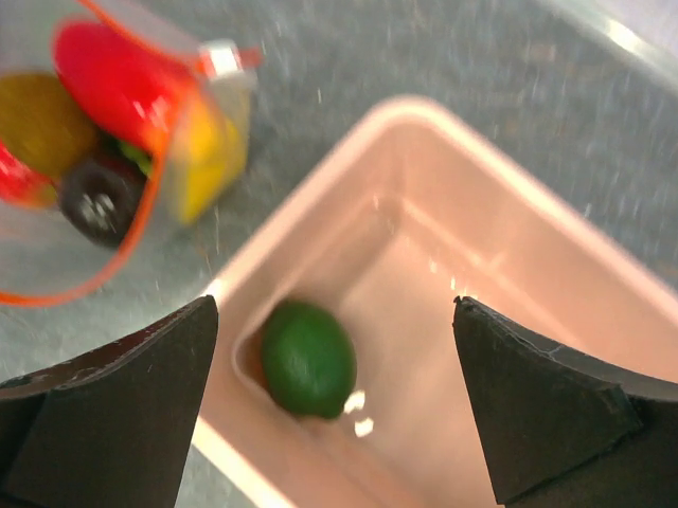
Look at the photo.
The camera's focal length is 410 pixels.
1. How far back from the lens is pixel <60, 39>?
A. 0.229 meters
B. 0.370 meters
A.
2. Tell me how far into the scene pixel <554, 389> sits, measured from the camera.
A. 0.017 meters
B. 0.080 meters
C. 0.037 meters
B.
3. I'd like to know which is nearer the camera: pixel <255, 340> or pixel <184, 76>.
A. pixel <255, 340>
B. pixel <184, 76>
B.
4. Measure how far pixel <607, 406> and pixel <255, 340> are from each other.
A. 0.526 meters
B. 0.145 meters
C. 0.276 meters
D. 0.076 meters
C.
